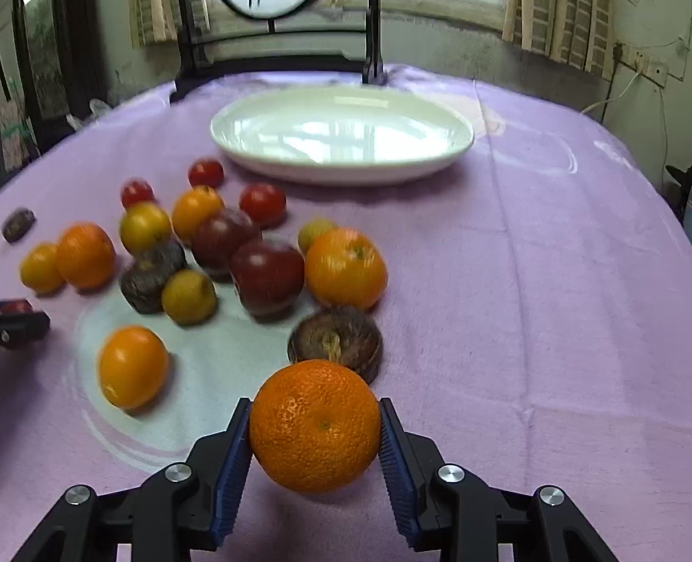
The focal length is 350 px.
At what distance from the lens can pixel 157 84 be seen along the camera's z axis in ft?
3.929

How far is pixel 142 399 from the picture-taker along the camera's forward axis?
5.02 inches

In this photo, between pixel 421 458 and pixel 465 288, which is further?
pixel 465 288

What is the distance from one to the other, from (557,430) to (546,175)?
271 millimetres

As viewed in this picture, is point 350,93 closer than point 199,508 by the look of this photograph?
No

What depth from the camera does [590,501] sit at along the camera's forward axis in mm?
105

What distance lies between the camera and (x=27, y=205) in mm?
288

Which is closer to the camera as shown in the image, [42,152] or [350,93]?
[350,93]

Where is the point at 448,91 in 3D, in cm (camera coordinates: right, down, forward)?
(16.5, -29.9, 47.6)

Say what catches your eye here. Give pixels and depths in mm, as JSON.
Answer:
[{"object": "black wooden stand", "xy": [278, 56], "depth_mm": 502}, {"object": "white oval dish", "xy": [341, 133], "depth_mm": 344}, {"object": "orange mandarin", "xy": [316, 425], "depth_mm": 94}]

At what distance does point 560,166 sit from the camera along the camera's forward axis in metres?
0.326

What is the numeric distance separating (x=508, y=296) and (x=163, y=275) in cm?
20.0

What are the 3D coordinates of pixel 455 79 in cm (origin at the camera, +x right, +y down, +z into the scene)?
(20.3, -37.1, 54.0)

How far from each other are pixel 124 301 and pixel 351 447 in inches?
6.68

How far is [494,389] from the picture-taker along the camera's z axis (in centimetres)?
15.1

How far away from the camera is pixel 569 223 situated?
0.252m

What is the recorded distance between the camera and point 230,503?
0.219 feet

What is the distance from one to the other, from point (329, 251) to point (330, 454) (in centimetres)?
10.0
